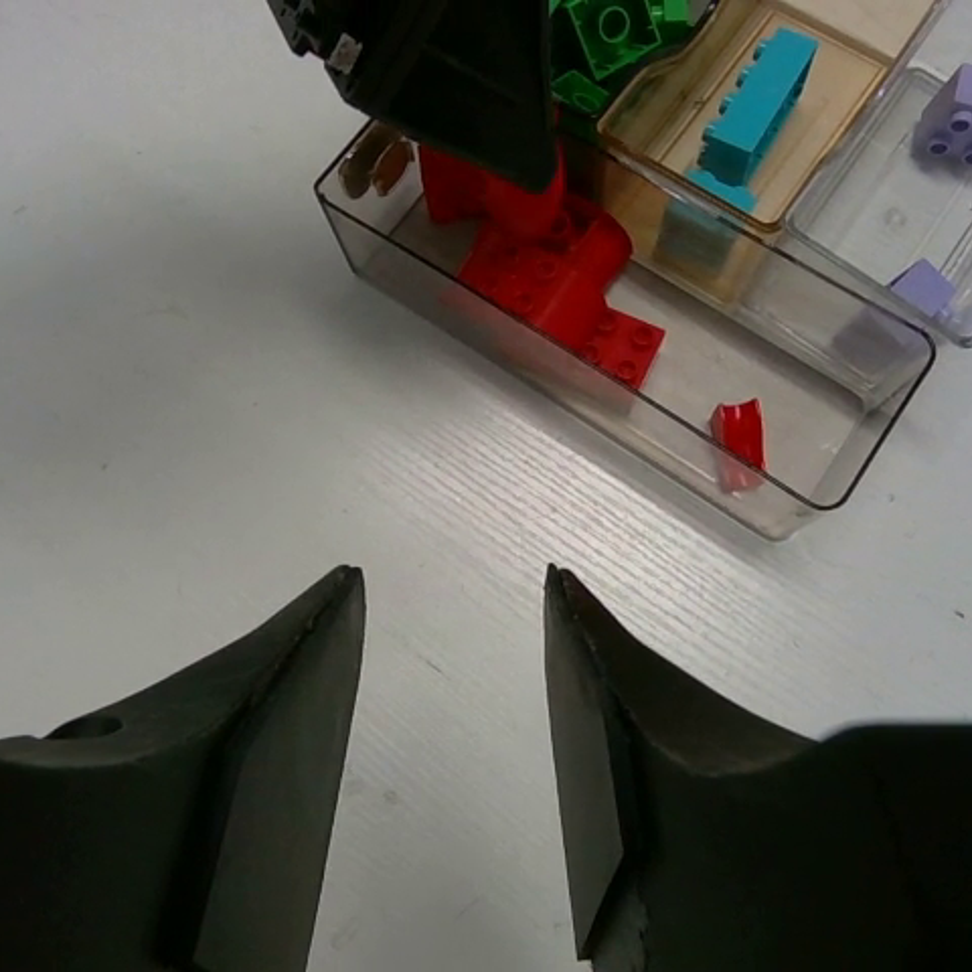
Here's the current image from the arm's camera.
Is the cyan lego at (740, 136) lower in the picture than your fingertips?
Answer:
No
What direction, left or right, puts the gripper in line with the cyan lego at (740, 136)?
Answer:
Right
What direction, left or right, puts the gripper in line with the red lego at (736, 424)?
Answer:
Right
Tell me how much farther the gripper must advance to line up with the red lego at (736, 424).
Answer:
Roughly 5.7 in
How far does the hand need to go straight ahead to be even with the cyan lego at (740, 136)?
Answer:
Roughly 9.6 in
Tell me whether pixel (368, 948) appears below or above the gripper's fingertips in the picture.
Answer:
Below
